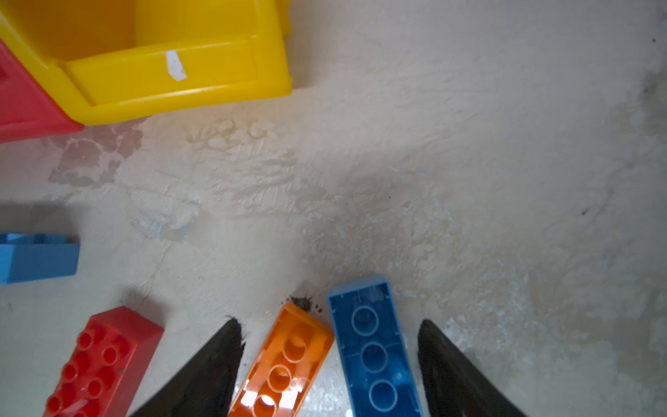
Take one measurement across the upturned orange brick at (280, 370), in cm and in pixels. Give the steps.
True span: about 3.4 cm
Opposite edges: (256, 357), (311, 386)
Apparent span = sqrt((311 - 256)^2 + (386 - 357)^2) = 62 px
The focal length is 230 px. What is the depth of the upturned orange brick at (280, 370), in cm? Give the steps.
Distance = focal length * true span / apparent span = 230 * 3.4 / 62 = 12.6 cm
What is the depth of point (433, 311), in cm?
13.8
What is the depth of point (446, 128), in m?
0.150
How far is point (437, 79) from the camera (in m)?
0.154
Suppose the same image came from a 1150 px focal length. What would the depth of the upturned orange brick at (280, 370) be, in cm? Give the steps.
Distance = focal length * true span / apparent span = 1150 * 3.4 / 62 = 63.1 cm
